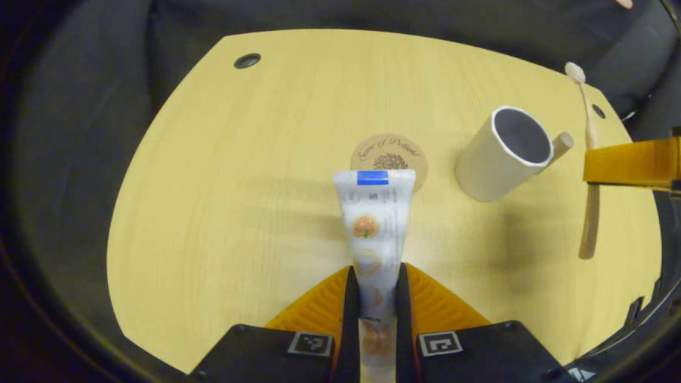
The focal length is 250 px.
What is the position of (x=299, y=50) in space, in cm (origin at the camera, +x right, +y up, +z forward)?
(-9.3, 30.8, 39.1)

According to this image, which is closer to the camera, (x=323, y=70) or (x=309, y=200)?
(x=309, y=200)

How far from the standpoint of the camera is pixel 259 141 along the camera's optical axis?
0.301 m

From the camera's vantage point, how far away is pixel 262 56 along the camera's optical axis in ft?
1.276

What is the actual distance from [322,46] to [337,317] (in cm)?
49.4

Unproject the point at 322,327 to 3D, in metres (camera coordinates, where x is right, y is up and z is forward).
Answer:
(-0.010, -0.065, 0.086)

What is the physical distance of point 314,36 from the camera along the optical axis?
0.417 m

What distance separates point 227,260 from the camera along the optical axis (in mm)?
239

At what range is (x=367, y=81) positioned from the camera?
0.336 m

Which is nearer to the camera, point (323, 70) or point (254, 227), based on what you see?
point (254, 227)

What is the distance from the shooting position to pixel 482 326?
2.61 inches

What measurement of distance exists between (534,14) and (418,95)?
497 millimetres

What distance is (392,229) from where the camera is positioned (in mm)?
111

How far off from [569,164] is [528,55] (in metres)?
0.470

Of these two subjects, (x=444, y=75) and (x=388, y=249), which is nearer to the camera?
(x=388, y=249)

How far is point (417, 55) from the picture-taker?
37.1cm

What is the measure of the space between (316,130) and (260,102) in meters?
0.118

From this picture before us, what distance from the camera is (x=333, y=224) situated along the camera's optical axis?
9.86 inches

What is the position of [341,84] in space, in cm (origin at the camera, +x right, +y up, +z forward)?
(-0.3, 18.7, 33.8)

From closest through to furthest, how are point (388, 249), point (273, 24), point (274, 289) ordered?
point (388, 249) < point (274, 289) < point (273, 24)

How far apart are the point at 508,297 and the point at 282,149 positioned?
0.342 metres

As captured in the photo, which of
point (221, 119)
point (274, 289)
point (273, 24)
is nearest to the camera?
point (274, 289)

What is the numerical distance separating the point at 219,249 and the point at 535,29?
2.824 feet
